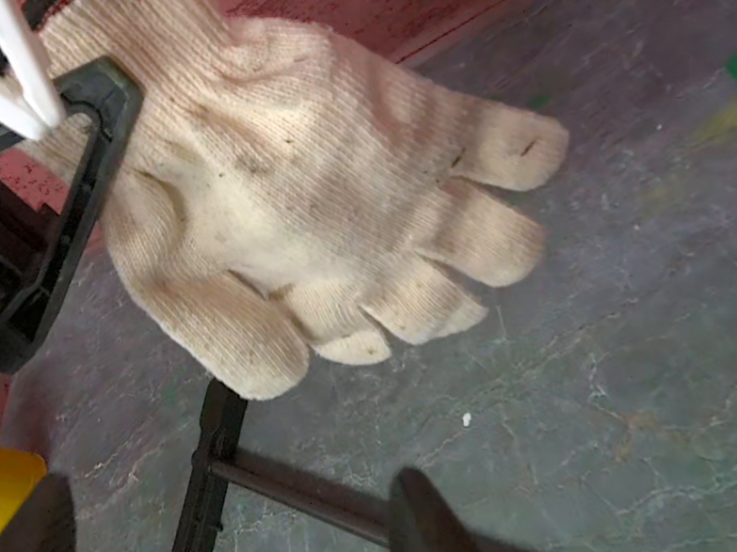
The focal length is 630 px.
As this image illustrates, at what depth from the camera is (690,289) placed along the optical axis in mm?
399

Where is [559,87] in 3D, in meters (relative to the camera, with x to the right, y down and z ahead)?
(0.132, -0.129, 0.479)

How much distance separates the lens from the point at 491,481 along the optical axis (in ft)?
1.411

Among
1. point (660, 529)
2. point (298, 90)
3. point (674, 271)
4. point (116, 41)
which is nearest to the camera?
point (116, 41)

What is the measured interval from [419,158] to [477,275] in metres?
0.055

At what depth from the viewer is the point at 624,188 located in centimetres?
43.3

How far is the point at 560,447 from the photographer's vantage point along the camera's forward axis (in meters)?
0.414

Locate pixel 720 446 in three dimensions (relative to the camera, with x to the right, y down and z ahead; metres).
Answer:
(0.164, 0.071, 0.374)

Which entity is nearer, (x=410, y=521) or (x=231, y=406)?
(x=410, y=521)

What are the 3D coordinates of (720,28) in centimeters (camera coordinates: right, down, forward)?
(21.1, -14.6, 42.8)

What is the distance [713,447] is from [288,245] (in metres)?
0.268

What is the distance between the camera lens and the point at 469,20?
543 mm

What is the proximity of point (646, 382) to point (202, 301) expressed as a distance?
279 mm

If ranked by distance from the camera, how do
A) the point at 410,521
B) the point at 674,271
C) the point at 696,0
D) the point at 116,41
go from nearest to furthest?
the point at 410,521 < the point at 116,41 < the point at 674,271 < the point at 696,0

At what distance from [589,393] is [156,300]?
289 millimetres

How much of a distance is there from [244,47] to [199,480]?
0.433 meters

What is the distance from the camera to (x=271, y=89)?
0.572 feet

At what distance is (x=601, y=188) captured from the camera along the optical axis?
0.442 m

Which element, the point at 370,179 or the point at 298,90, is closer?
the point at 298,90

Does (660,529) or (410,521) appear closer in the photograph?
(410,521)

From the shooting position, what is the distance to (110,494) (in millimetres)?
631

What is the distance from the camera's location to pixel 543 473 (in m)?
0.415

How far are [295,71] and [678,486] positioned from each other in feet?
0.985
